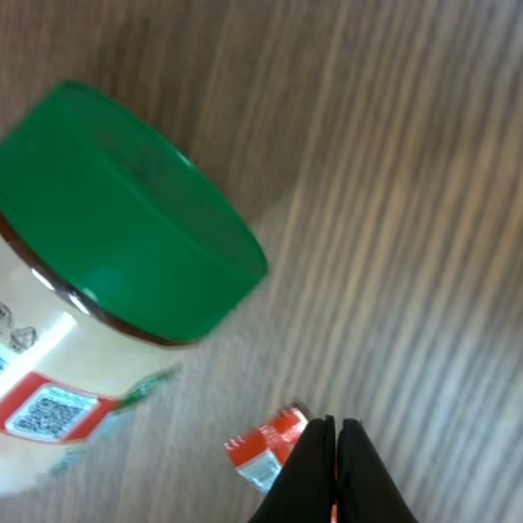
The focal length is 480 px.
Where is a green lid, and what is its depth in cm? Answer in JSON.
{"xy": [108, 201], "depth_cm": 9.0}
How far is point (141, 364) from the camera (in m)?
0.107
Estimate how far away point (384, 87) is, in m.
0.152
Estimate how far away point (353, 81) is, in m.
0.150
